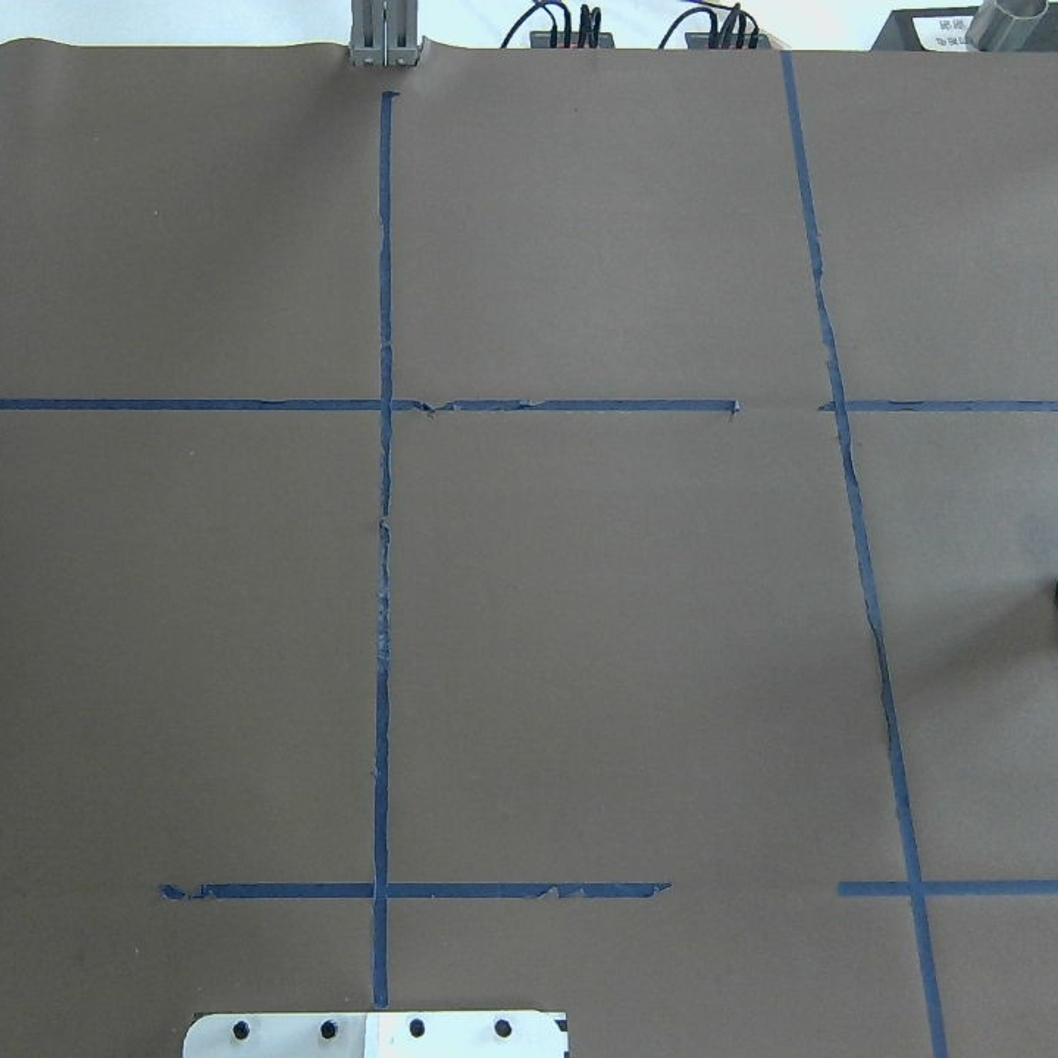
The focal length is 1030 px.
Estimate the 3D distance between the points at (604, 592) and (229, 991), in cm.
41.3
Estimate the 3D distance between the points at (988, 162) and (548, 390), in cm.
50.2
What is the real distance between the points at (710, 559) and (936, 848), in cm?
27.2
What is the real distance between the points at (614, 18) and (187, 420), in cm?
72.0
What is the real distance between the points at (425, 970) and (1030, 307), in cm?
78.5
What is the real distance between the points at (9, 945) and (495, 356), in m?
0.609
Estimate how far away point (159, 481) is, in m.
0.872
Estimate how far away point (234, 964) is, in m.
0.738
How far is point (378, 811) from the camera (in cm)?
77.7
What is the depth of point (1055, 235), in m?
0.976
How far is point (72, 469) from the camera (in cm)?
87.3
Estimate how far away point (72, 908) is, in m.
0.751
